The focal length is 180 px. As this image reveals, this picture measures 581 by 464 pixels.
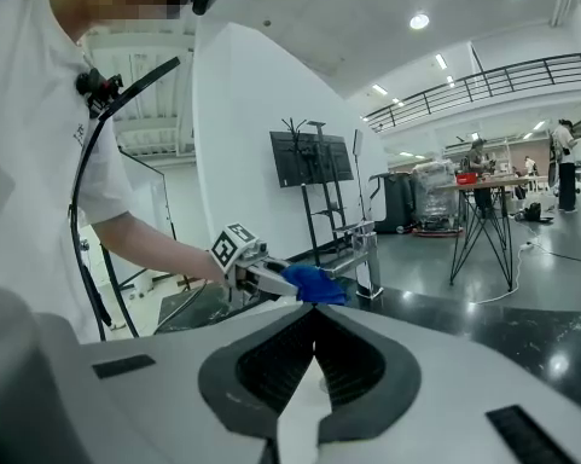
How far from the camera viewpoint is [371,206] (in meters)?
2.98

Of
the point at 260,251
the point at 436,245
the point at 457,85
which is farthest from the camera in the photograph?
the point at 457,85

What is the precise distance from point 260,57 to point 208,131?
2.17 m

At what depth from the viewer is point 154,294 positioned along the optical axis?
2.95 meters

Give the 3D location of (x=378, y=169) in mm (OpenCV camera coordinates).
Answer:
(1883, -1334, 3503)

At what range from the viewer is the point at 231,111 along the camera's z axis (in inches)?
40.41

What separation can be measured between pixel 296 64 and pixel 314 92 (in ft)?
1.92

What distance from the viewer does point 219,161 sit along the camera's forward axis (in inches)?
39.95

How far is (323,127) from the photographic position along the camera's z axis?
263.1 cm

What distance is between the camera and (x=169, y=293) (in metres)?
2.90

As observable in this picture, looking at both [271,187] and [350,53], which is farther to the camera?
[350,53]

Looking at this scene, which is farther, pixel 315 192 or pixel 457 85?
pixel 457 85

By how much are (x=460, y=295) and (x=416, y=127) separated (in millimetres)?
5536

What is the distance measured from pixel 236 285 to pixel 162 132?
3904 mm

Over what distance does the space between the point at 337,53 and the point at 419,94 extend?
293.2 cm

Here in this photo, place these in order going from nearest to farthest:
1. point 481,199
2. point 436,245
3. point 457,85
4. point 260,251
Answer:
point 260,251 → point 436,245 → point 481,199 → point 457,85

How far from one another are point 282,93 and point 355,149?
1.38m

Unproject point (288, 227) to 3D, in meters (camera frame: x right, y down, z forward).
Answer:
(-0.033, -0.053, 2.384)

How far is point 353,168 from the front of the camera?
9.903ft

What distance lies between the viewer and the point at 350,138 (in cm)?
299.7

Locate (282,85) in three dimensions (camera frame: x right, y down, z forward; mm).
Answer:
(-180, -2129, 2209)

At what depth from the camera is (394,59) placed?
12.337ft

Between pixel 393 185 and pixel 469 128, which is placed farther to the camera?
pixel 469 128
